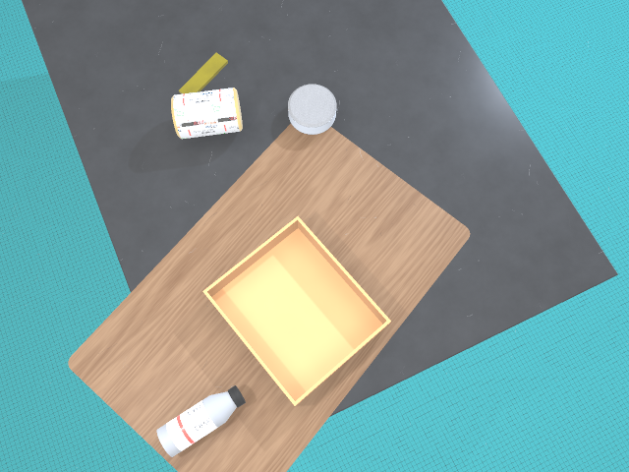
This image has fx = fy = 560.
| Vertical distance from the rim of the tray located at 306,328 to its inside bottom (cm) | 4 |
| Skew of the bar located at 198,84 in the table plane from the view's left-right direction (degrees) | 52 |
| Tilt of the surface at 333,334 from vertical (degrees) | 90 |
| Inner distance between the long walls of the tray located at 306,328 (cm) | 18 |
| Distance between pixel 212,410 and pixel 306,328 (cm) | 19 |
